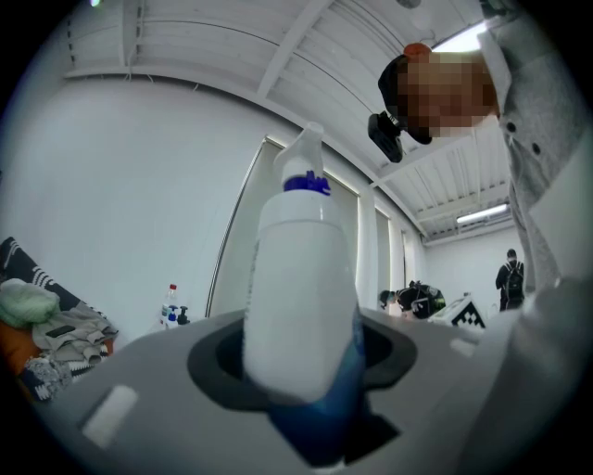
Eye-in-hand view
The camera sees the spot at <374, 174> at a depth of 1.75 m.
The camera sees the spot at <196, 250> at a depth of 0.71 m.
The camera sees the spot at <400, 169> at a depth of 1.54 m.
